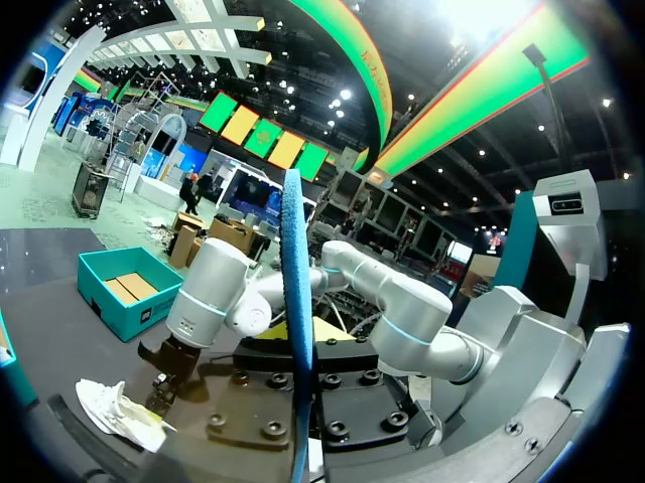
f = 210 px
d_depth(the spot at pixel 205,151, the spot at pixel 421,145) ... 1.8 m.
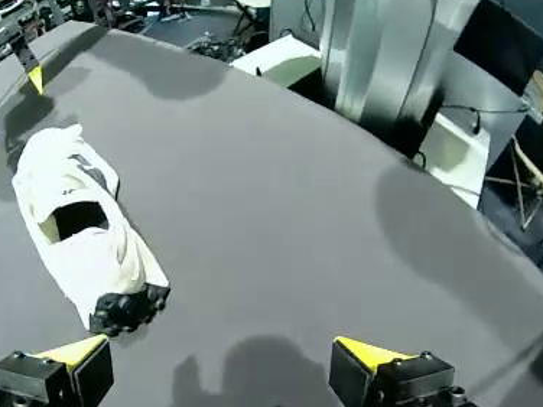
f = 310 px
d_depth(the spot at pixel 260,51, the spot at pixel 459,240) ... 0.6 m.
